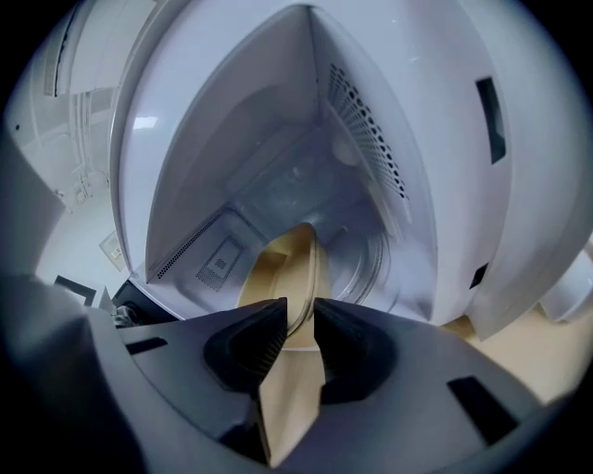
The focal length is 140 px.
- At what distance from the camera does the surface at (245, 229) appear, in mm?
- about 372 mm
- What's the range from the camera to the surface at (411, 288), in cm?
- about 10.9 cm
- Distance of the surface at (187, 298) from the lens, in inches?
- about 7.2 in
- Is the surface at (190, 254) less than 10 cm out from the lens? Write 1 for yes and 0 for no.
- 0
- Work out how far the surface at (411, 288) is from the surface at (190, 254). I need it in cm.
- about 33.3 cm
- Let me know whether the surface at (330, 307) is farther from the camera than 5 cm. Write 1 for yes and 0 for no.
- 1
